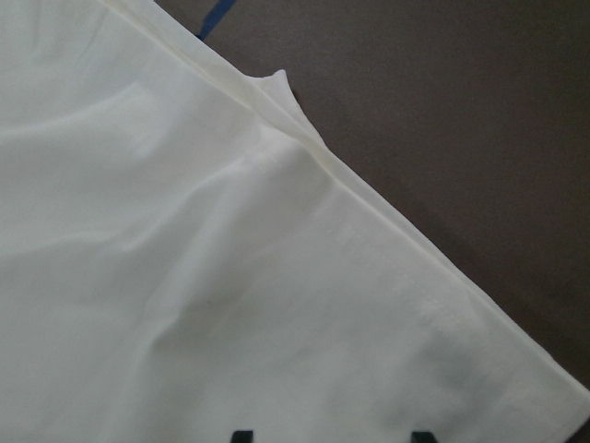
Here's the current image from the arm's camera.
1. How far away from the viewer does the spot at (379, 85) sit? Answer in m. Return JSON.
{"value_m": 0.196}
2. Checking: how far is the spot at (300, 374) from my camera right now? Answer in m. Return JSON.
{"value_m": 0.171}
3. Does the spot at (14, 179) appear deeper in the image than the spot at (317, 25)? Return JSON.
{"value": true}
4. What's the difference between how far the spot at (155, 96) is and how far the spot at (442, 87) is from the camera? Answer in m. Return JSON.
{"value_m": 0.043}
5. The spot at (536, 59) is how far from the camera? Answer in m. Return JSON.
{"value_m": 0.175}
6. how far apart the spot at (300, 374) and the spot at (536, 59)
Answer in m. Return JSON.
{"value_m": 0.161}
7. How far apart are the spot at (14, 179) and the spot at (442, 87) in real space, point to point? Answer in m. Return JSON.
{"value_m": 0.243}
